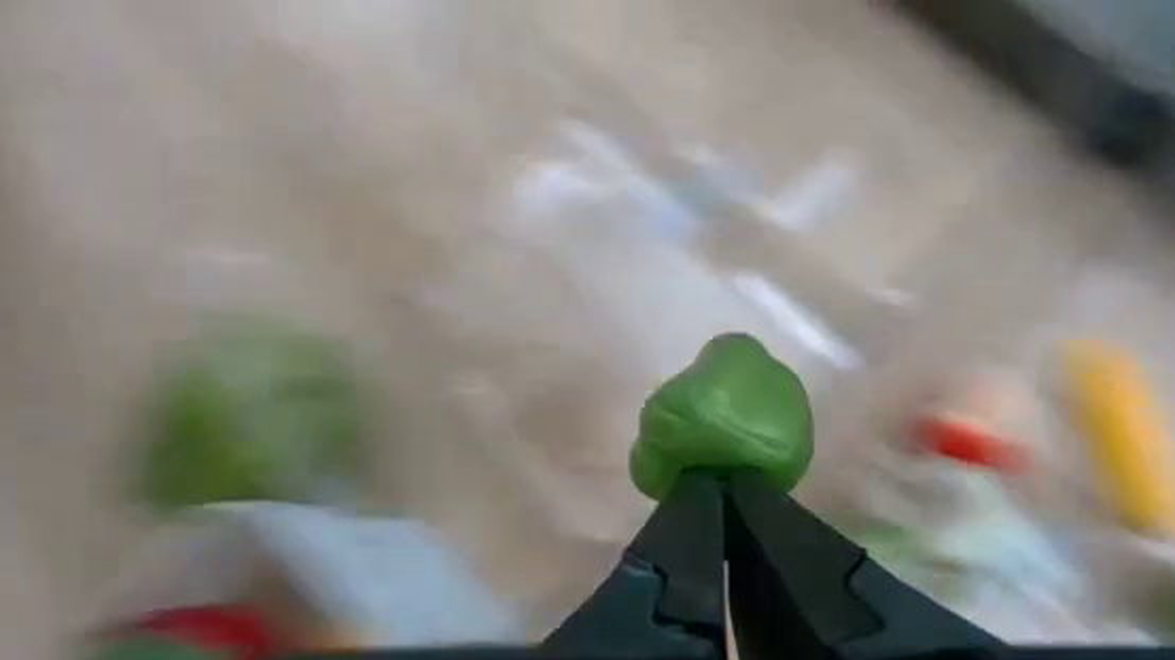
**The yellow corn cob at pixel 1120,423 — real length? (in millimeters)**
68 mm.

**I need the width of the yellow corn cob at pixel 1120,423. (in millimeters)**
26 mm.

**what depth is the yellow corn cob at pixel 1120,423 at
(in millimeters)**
230 mm.

